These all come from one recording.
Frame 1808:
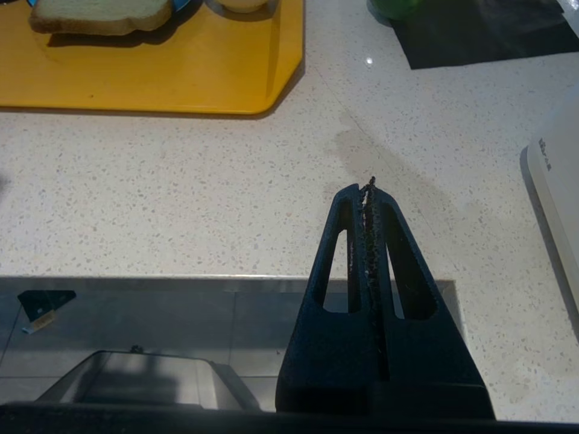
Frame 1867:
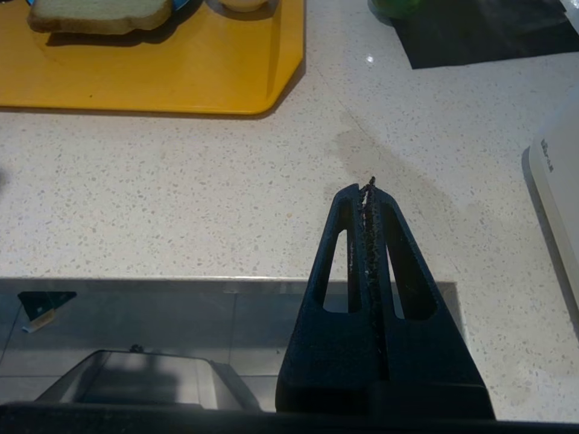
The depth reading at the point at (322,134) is 0.40m.
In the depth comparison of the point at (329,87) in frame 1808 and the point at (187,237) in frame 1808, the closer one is the point at (187,237) in frame 1808.
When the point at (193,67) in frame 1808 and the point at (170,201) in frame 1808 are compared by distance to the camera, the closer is the point at (170,201) in frame 1808.
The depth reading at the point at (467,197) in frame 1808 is 0.37m.
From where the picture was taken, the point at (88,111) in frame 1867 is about 0.41m away.
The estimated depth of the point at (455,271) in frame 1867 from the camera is 0.33m.
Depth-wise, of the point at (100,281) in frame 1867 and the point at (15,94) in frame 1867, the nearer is the point at (100,281) in frame 1867.
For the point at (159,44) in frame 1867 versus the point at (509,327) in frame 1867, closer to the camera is the point at (509,327) in frame 1867.
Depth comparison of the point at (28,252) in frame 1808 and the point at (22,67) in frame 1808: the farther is the point at (22,67) in frame 1808.
